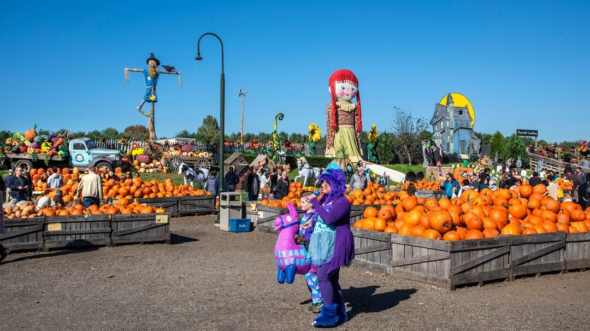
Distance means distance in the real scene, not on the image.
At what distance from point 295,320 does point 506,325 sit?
2.41 meters

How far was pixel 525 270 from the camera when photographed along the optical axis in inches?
322

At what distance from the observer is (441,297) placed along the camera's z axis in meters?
7.02

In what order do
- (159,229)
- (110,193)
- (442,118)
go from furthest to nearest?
(442,118)
(110,193)
(159,229)

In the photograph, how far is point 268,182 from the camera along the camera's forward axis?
20.7 m

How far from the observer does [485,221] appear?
29.1 ft

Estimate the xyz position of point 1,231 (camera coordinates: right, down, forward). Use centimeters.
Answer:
(-534, 121, 922)

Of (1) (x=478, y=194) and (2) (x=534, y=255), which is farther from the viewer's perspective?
(1) (x=478, y=194)

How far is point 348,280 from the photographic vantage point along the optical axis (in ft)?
26.3

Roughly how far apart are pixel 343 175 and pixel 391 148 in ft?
143

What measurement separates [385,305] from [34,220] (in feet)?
24.3

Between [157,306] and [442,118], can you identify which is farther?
[442,118]

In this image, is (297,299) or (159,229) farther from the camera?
(159,229)

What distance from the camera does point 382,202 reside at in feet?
44.7

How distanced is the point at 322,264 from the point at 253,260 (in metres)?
4.21

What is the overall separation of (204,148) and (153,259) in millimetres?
26008

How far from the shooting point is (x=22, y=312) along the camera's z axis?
6.25 meters

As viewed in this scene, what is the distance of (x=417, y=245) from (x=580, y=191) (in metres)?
7.08

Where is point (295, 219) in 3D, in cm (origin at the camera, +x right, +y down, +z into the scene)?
(0, 66, 614)

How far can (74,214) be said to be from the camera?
427 inches

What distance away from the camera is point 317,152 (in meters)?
47.5

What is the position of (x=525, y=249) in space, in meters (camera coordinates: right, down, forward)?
(3.76, 1.36, 8.26)

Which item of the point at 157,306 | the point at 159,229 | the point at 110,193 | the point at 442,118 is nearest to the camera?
the point at 157,306
